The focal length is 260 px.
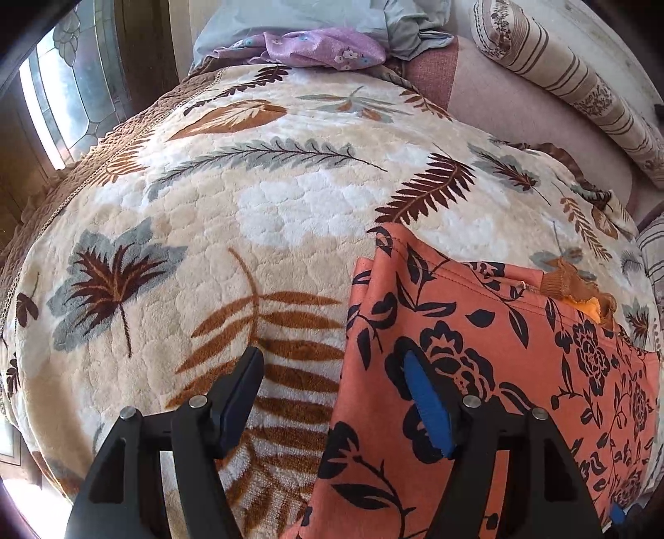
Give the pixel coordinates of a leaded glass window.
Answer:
(62,95)

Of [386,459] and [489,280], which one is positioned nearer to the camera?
[386,459]

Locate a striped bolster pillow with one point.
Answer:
(569, 86)

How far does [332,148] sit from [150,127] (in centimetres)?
31.9

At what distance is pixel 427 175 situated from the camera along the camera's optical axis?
0.818 ft

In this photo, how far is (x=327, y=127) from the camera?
27.0 centimetres

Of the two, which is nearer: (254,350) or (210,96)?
(254,350)

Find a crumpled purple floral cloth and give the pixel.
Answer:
(324, 47)

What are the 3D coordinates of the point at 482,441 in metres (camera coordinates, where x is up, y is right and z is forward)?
(-0.046, 0.045, 0.055)

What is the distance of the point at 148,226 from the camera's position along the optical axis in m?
0.175

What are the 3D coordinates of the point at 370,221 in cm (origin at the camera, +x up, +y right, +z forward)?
(5.1, 3.2, 20.0)

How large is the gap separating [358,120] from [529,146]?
0.419 metres

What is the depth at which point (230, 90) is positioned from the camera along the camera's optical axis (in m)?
0.336

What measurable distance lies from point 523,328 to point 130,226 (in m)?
0.331

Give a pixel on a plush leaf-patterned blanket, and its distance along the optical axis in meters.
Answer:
(257, 216), 0.189 meters

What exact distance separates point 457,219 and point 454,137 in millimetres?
210

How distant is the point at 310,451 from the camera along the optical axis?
4.39 inches

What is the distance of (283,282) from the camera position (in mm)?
162

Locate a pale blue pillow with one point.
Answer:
(290, 16)

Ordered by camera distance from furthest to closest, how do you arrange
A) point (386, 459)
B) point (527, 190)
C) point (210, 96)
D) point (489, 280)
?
point (210, 96) → point (527, 190) → point (489, 280) → point (386, 459)

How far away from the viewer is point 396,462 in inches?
3.58

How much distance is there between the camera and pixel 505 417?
6.5cm
